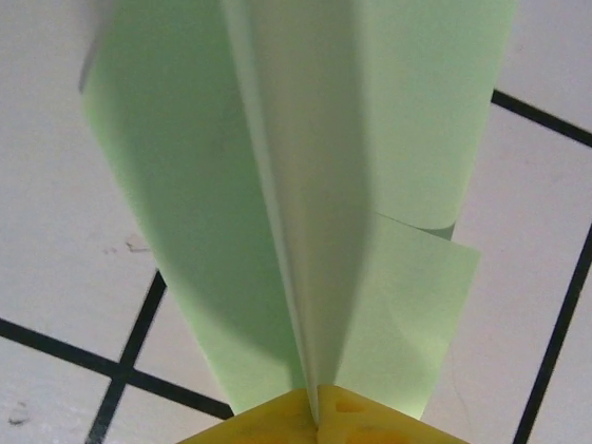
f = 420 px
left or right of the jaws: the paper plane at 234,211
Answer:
Left.
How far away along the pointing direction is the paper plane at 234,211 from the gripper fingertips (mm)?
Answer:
Approx. 27 mm.
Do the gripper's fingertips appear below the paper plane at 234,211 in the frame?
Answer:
Yes.
